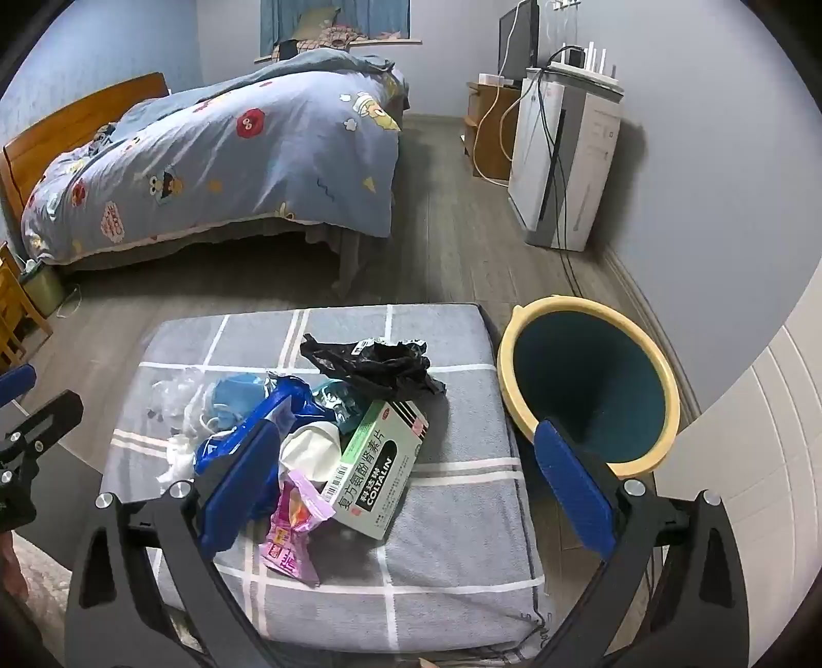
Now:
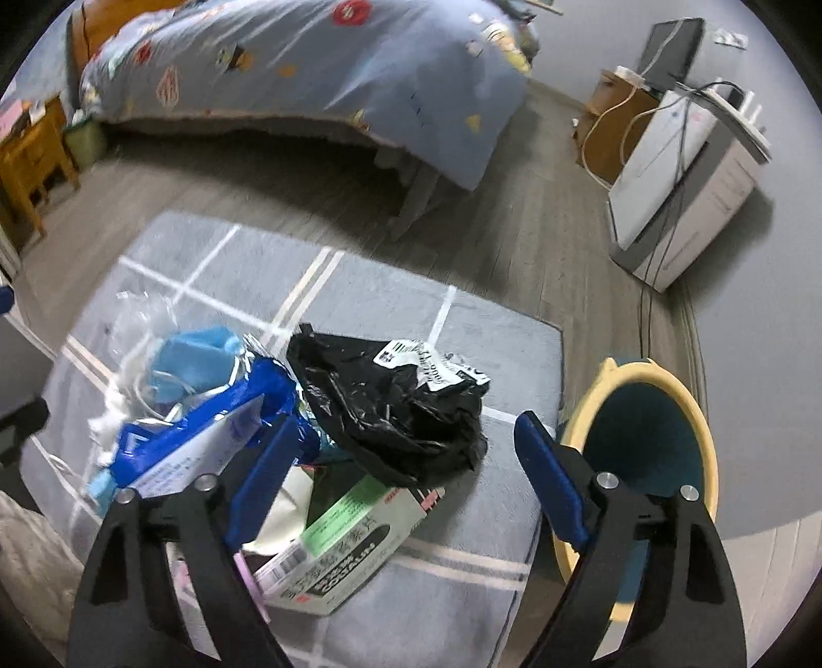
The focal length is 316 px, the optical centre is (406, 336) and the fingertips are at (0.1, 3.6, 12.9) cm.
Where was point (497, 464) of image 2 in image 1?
[459, 399]
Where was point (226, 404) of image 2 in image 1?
[269, 406]
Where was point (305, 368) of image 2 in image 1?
[314, 352]
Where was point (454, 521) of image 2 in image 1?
[445, 444]
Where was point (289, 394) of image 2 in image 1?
[306, 395]
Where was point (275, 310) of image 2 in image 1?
[277, 359]
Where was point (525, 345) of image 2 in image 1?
[453, 322]
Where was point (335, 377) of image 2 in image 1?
[332, 350]
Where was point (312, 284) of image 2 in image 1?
[295, 335]
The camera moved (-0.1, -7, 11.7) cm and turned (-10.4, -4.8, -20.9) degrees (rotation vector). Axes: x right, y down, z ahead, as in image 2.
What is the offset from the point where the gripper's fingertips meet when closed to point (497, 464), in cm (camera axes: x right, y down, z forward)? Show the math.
Match in image 1: (459, 399)
Lens distortion: too large to triangulate
Depth by eye ≈ 22.4 cm
Right of the camera ≈ 7.0 cm
Down from the camera ≈ 10.0 cm
From the fingertips = (right, down, depth) - fingertips = (7.0, 10.0, 22.4) - (0.1, 3.6, 12.9) = (6.9, 6.4, 9.5) cm
Would the fingertips close on that exact spot? no
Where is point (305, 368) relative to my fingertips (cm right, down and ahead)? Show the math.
Match in image 1: (314, 352)
Lens distortion: small
Without the rotation = (314, 352) rotated by (10.4, 4.8, 20.9) degrees = (351, 267)
Shift in y = 267 - 368 = -101 px
Pixels from centre = 267 - 336 = -69 px
Depth = (focal length · move down - pixels from centre · move ahead) / shift = (316 · (-7) - (-69) · 11.7) / (-101) = (-2212 - (-807.3)) / (-101) = -1404.7 / (-101) = 13.9 cm
Right of the camera ≈ -4.6 cm
Down from the camera ≈ 1.4 cm
From the fingertips = (right, down, depth) - fingertips = (-4.6, 1.4, 13.9) - (0.1, 3.6, 12.9) = (-4.7, -2.2, 1.0) cm
Would the fingertips close on that exact spot? no
